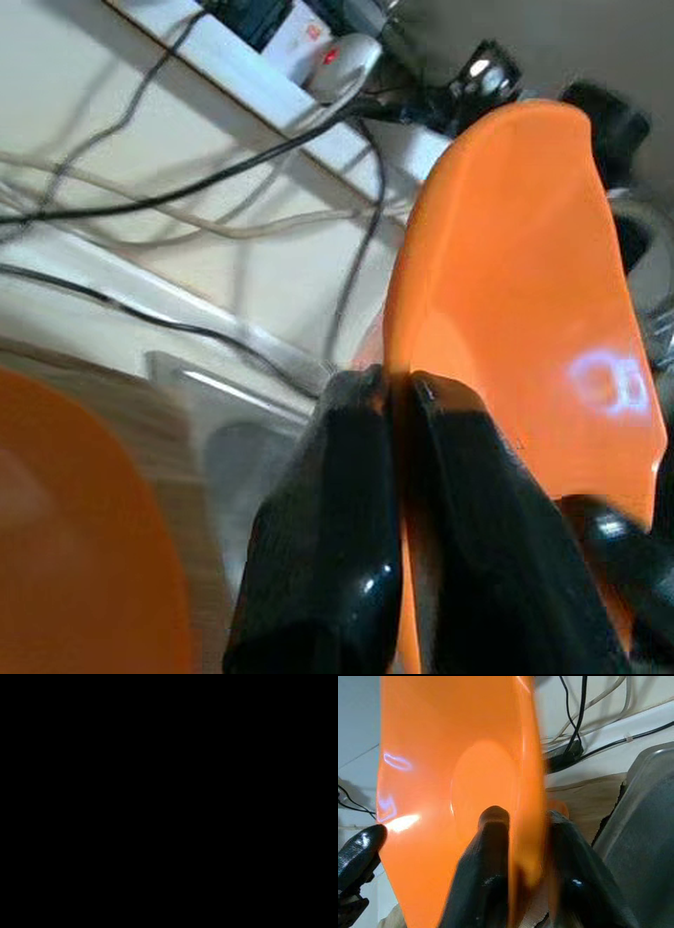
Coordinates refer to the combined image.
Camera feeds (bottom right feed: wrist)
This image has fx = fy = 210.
Checking: how far is the bowl at pixel [458, 754] from pixel [627, 737]? Answer in a sentence.
Answer:
In the real scene, the bowl at pixel [458, 754] and pixel [627, 737] are separated by 13.4 inches, point to point.
Checking: how far is pixel [574, 784] from pixel [385, 864]? Answer in a sentence.
Answer:
In the real scene, pixel [574, 784] and pixel [385, 864] are separated by 12.3 inches, point to point.
Checking: how far is pixel [507, 832] from pixel [496, 845]? Answer in a sentence.
Answer:
In the real scene, pixel [507, 832] and pixel [496, 845] are separated by 0.3 inches, point to point.
Checking: how far is pixel [593, 809] from pixel [569, 693]? Answer in a sentence.
Answer:
In the real scene, pixel [593, 809] and pixel [569, 693] are separated by 10.5 inches, point to point.
Which one is more distant from the lens: pixel [385, 864] or pixel [627, 737]? Answer in a sentence.
Answer:
Seen from the camera, of pixel [385, 864] and pixel [627, 737] the further one is pixel [627, 737].
Give the depth of the bowl at pixel [458, 754] relative to the camera. Answer in a sentence.
Answer:
By my estimate, the bowl at pixel [458, 754] is 7.4 inches from the camera.
How far off is pixel [496, 845] from whoever took this picture? Answer in a sentence.
Answer:
Seen from the camera, pixel [496, 845] lies at a depth of 2.4 inches.
